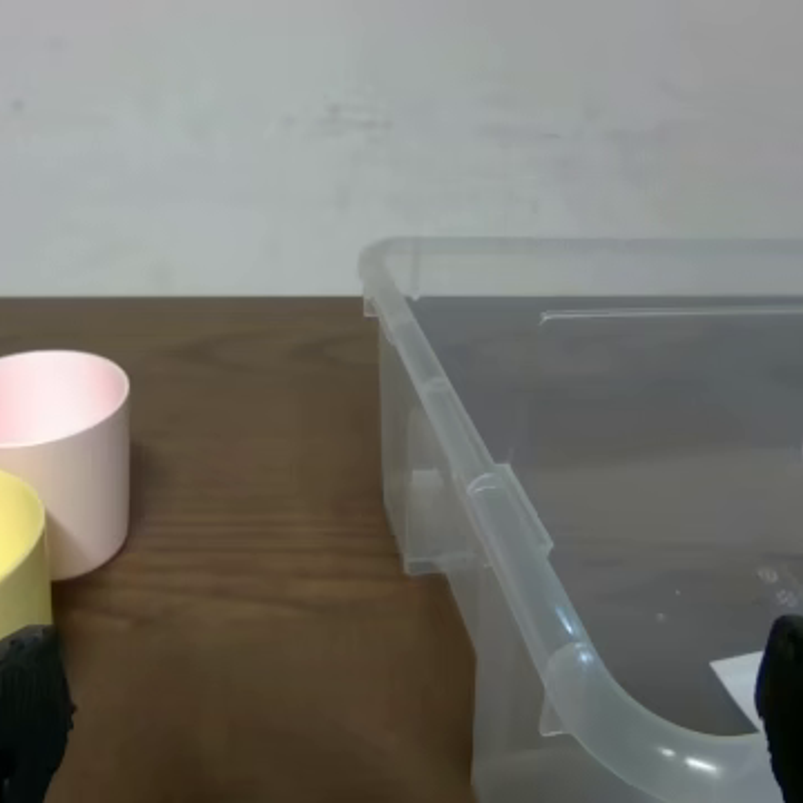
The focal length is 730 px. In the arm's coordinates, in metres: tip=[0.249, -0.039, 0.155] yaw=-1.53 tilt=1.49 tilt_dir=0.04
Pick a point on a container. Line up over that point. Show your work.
Container: pixel (694, 456)
Going straight down, the gripper lands: below the picture
Offset right in the picture ≈ 0.193 m
Offset up in the picture ≈ 0.297 m
Picture right, in the arm's axes = (cos(yaw), sin(yaw)) = (cos(-1.53), sin(-1.53)) = (0.041, -0.999)
Picture up, in the arm's axes = (-sin(yaw), cos(yaw)) = (0.999, 0.041)
Move = offset right * picture right + offset up * picture up = 0.193 * (0.041, -0.999) + 0.297 * (0.999, 0.041) = (0.305, -0.181) m
Target = tip + move = (0.249, -0.039) + (0.305, -0.181) = (0.554, -0.220) m
Length of the move = sqrt(0.305^2 + (-0.181)^2) = 0.355 m
Lined up before moving (within 0.02 m)? 0.355 >= 0.02, so no
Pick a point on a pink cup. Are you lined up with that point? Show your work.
Pink cup: pixel (30, 411)
Going straight down, the gripper lands: below the picture
Offset right in the picture ≈ -0.163 m
Offset up in the picture ≈ 0.222 m
Picture right, in the arm's axes = (cos(yaw), sin(yaw)) = (cos(-1.53), sin(-1.53)) = (0.041, -0.999)
Picture up, in the arm's axes = (-sin(yaw), cos(yaw)) = (0.999, 0.041)
Move = offset right * picture right + offset up * picture up = -0.163 * (0.041, -0.999) + 0.222 * (0.999, 0.041) = (0.215, 0.172) m
Target = tip + move = (0.249, -0.039) + (0.215, 0.172) = (0.464, 0.133) m
Length of the move = sqrt(0.215^2 + 0.172^2) = 0.275 m
Lined up (within 0.02 m)? 0.275 >= 0.02, so no
